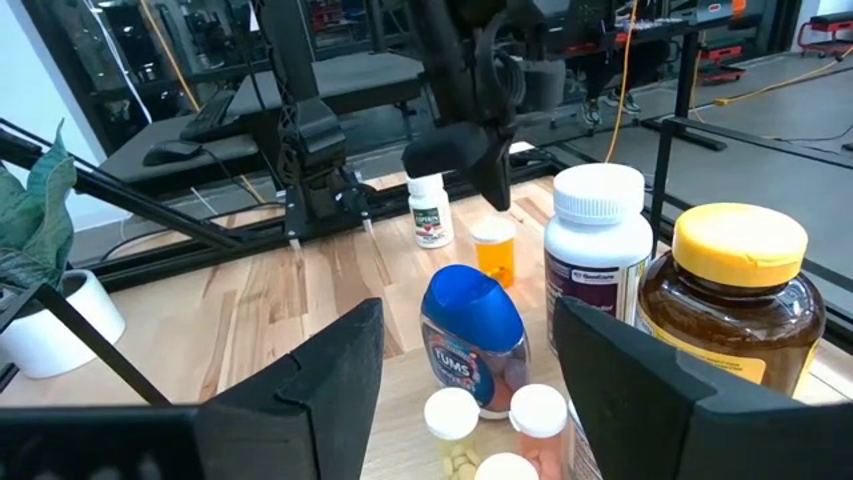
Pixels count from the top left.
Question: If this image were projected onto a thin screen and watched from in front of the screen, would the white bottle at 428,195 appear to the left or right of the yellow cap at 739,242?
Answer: left

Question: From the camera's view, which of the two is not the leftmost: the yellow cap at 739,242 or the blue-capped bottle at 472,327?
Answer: the yellow cap

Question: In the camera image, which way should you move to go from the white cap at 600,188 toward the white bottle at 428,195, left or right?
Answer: left

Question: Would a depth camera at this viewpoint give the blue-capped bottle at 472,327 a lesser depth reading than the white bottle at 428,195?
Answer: yes

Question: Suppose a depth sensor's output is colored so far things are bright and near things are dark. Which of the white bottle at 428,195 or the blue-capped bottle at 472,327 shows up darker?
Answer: the blue-capped bottle

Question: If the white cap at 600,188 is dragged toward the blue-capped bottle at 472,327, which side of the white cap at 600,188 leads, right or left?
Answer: left

